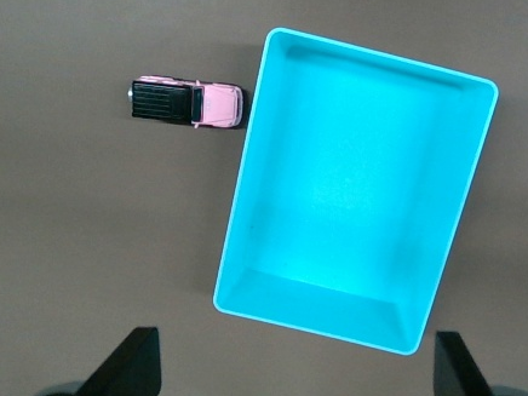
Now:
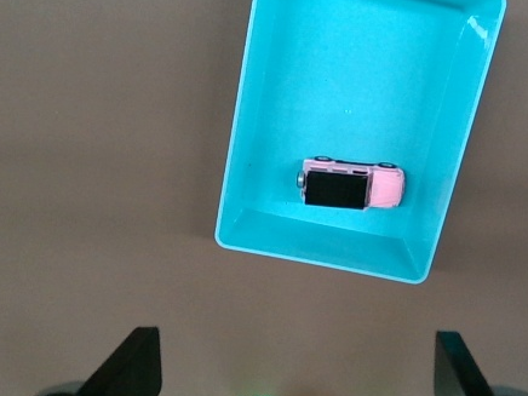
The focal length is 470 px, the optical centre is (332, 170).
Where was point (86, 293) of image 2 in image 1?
[90, 342]
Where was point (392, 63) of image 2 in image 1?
[392, 136]
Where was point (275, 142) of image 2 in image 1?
[277, 206]
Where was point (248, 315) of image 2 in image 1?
[245, 371]
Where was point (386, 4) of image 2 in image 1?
[388, 80]
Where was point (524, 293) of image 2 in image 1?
[519, 362]
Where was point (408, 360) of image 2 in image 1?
out of view
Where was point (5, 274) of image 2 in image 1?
[14, 320]
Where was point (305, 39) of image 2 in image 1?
[309, 111]
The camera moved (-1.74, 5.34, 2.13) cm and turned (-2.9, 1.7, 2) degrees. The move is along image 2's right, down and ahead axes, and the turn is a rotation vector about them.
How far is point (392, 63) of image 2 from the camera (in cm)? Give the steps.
Match in image 1: (392, 136)
Lens distortion: small
With the camera's turn undone = (392, 136) rotated by (2.9, -1.7, -2) degrees = (377, 110)
Shift in y = 110 - 63 = 47 px
Pixels from centre = 110 - 170 = -60 px
Depth = (focal length * move down - pixels from centre * move ahead) / shift = (470 * 5.34 - (-60) * 2.13) / 47 = (2509.8 - (-127.8)) / 47 = 2637.6 / 47 = 56.1 cm
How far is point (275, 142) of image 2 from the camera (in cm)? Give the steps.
Match in image 1: (277, 206)
Lens distortion: small
With the camera's turn undone = (277, 206) rotated by (2.9, -1.7, -2) degrees = (264, 184)
Shift in y = 184 - 142 = 42 px
Pixels from centre = 184 - 170 = 14 px
Depth = (focal length * move down - pixels from centre * move ahead) / shift = (470 * 5.34 - 14 * 2.13) / 42 = (2509.8 - 29.82) / 42 = 2479.98 / 42 = 59.0 cm
